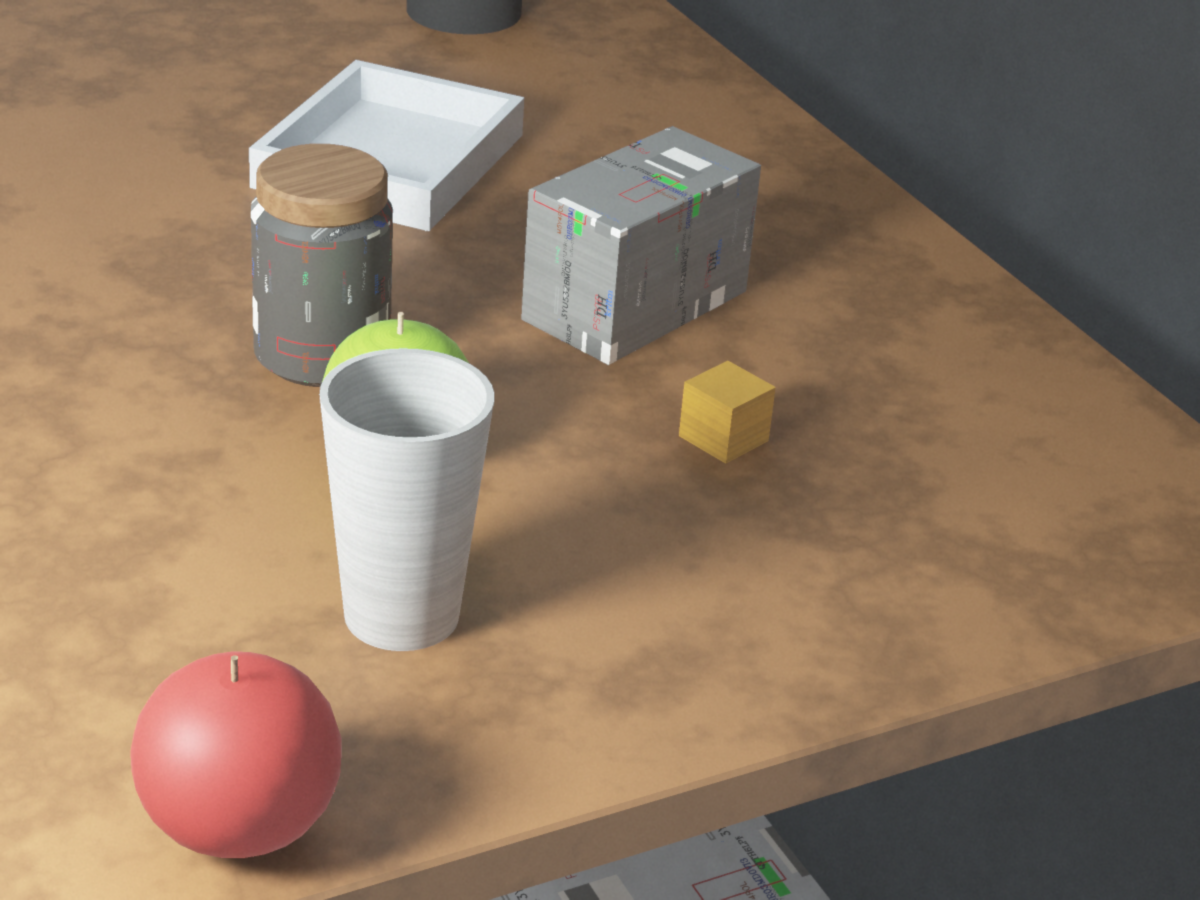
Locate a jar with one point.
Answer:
(318, 255)

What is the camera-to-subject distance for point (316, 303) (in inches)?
41.03

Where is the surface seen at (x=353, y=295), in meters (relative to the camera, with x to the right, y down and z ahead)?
(-0.116, -0.073, 1.045)

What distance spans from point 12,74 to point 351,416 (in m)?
0.556

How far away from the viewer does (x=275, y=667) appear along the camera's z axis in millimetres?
795

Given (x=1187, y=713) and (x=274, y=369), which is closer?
(x=274, y=369)

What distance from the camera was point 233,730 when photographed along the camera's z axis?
2.521 feet

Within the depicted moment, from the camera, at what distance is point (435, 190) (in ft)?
3.961

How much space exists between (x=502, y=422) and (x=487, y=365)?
2.04 inches

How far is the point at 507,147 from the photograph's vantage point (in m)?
1.301

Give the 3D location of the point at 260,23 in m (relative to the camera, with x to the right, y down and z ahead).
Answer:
(-0.219, -0.275, 1.431)

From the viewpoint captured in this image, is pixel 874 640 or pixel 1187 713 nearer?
pixel 874 640

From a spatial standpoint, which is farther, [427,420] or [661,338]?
[661,338]

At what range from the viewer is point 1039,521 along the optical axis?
3.353 feet

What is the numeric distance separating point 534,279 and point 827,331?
0.156m

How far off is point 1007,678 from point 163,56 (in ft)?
2.356

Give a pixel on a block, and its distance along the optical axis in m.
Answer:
(726,411), 1.031 m

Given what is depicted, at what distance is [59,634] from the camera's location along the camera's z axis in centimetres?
90.6

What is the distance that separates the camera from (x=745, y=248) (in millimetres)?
1162
